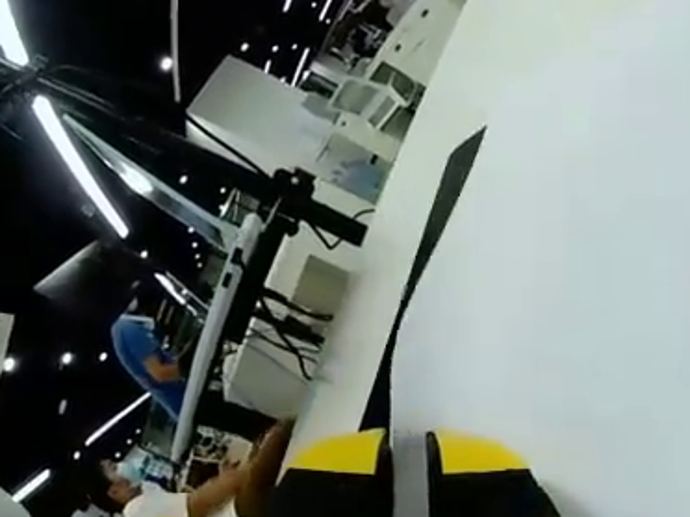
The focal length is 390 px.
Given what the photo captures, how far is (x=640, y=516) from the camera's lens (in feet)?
0.196

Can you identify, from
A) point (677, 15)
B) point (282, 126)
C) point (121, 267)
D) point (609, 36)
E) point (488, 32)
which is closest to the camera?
point (677, 15)

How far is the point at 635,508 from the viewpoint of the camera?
6.3cm

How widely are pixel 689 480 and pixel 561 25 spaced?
1.000 feet

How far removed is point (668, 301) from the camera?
83 mm

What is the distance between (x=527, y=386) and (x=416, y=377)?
0.087 metres

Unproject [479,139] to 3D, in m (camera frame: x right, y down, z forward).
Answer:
(0.103, -0.093, 0.283)

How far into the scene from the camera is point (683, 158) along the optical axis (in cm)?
9.2

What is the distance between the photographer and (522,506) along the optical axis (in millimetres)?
64

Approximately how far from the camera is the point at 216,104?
4.262m

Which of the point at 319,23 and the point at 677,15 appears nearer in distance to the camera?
the point at 677,15

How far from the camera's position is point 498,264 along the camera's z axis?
18.5 cm

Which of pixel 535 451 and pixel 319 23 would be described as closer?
pixel 535 451

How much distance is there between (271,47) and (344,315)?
5.499 m

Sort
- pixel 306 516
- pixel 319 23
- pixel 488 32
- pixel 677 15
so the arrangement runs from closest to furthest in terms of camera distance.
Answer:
pixel 306 516 → pixel 677 15 → pixel 488 32 → pixel 319 23

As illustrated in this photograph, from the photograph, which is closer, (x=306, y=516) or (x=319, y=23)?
(x=306, y=516)

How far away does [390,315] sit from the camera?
11.70 inches

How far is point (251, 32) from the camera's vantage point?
15.053 ft

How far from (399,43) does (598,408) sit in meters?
2.752

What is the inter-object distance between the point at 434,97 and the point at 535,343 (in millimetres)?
442

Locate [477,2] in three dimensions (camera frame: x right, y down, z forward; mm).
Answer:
(220, -463, 565)

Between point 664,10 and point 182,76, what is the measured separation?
4956 millimetres

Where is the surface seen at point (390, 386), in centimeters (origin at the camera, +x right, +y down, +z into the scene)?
(2.8, 8.2, 24.2)
